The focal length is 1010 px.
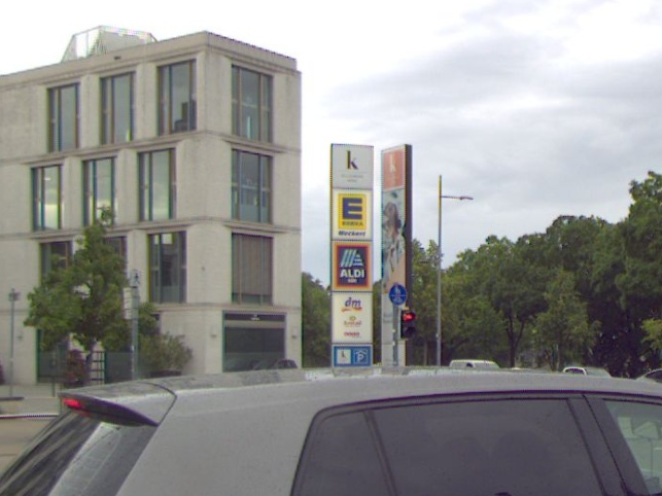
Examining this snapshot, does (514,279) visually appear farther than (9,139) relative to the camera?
Yes

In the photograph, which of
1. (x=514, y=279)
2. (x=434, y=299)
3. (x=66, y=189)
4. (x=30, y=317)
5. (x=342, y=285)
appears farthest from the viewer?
(x=514, y=279)

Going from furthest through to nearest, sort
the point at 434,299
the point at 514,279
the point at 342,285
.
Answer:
the point at 514,279
the point at 434,299
the point at 342,285

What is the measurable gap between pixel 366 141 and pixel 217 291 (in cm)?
1341

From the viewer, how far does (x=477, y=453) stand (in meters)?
3.22

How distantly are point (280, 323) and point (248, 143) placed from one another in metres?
8.84

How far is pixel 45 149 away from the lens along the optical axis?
57174 mm

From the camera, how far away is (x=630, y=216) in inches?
2344

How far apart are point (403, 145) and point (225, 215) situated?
13621 mm

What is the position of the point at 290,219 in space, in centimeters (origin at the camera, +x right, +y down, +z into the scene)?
(-194, -137, 5387)

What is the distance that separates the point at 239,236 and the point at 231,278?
2086 millimetres

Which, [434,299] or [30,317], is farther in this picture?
[434,299]

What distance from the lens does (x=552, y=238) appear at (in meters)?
70.4

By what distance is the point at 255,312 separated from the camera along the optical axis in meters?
51.8

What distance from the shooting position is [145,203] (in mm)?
52641

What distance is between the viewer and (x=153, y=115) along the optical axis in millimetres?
52513

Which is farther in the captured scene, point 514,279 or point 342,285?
point 514,279

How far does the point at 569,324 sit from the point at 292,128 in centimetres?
1857

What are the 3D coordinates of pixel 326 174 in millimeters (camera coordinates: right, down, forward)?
(-20, -2696, 39949)

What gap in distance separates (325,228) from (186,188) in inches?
501

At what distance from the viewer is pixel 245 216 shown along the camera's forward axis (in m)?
51.6

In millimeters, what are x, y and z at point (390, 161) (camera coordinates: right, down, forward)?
(2437, -3244, 40432)

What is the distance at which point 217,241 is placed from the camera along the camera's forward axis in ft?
165
